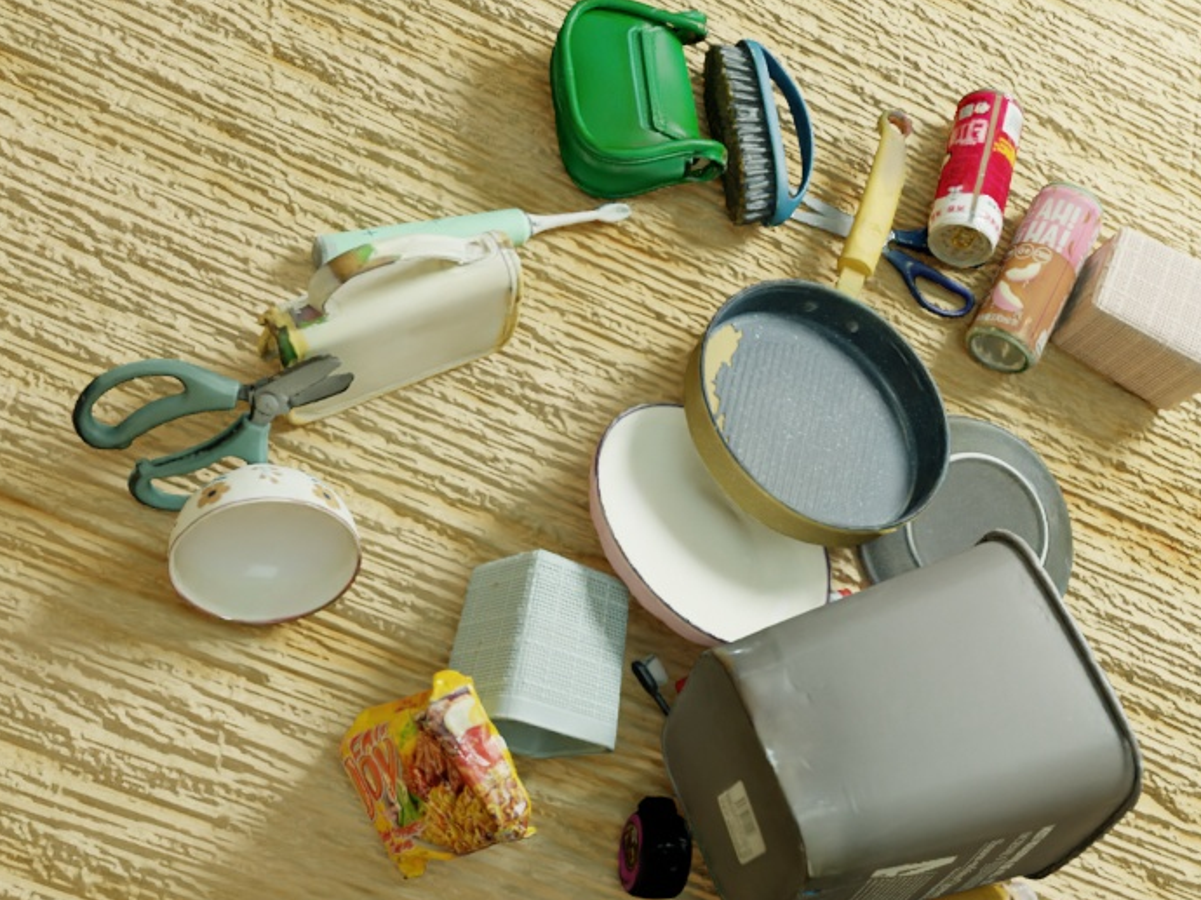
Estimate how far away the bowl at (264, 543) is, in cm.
97.5
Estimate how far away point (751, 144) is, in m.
1.135
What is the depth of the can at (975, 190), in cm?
120.1
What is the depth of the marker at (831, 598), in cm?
109.8
